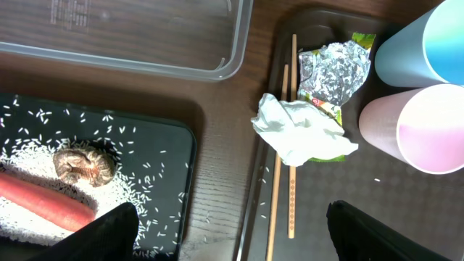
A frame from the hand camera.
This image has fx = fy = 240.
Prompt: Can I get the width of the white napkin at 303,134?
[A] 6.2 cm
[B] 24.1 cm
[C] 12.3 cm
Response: A

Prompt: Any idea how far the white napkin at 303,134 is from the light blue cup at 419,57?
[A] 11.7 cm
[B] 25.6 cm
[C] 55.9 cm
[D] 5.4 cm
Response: A

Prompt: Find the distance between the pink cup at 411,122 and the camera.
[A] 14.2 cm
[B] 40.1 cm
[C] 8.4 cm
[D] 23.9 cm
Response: D

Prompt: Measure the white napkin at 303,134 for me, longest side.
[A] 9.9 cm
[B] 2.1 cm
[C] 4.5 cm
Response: A

